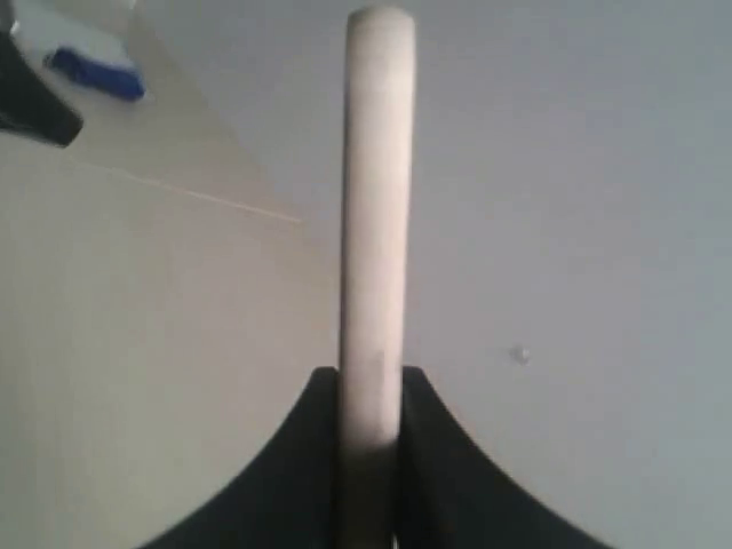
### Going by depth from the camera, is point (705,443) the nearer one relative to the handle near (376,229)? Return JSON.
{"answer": false}

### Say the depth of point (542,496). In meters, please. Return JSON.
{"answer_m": 0.666}

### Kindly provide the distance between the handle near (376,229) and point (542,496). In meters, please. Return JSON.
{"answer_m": 0.680}

